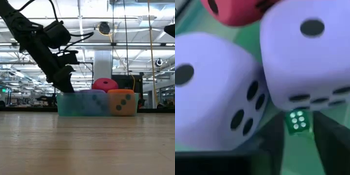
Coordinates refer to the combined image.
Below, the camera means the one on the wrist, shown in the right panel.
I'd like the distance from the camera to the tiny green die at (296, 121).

It's roughly 10.5 centimeters from the lens.

